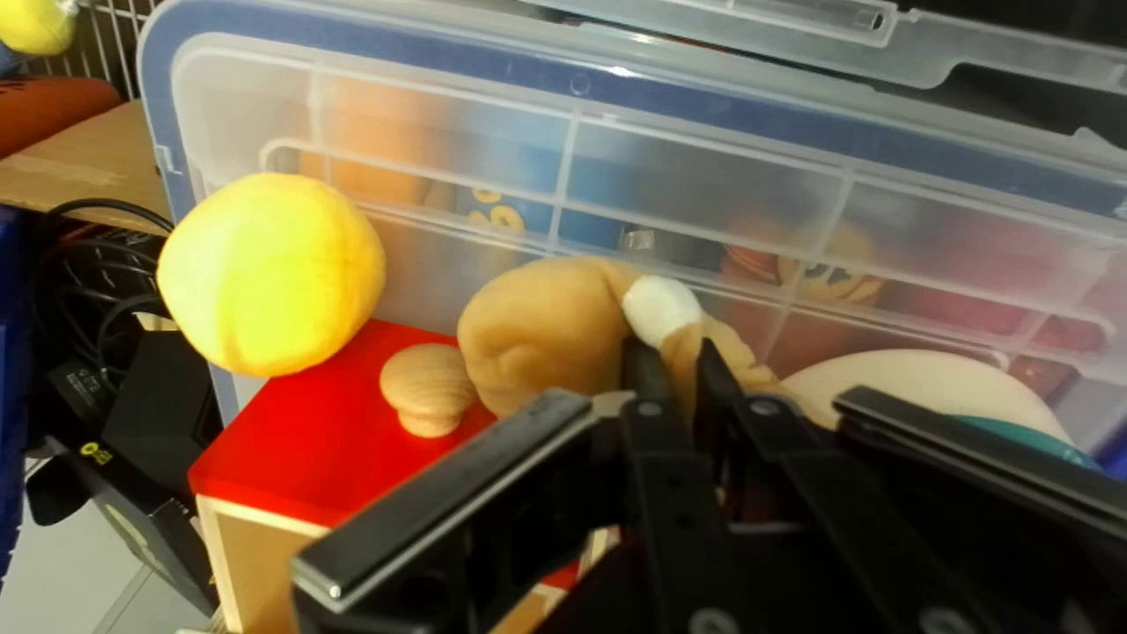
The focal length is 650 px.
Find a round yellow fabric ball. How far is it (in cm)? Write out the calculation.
Pixel: (271, 271)
Edge pixels: (197, 349), (347, 198)
Size in the image = sqrt((347 - 197)**2 + (349 - 198)**2) = 213 px
Physical size ~ 6.5 cm
Depth = focal length * physical size / size in the image = 650 * 6.5 / 213 = 19.8 cm
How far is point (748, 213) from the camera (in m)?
0.211
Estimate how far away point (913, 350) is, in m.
0.225
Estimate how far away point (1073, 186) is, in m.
0.193
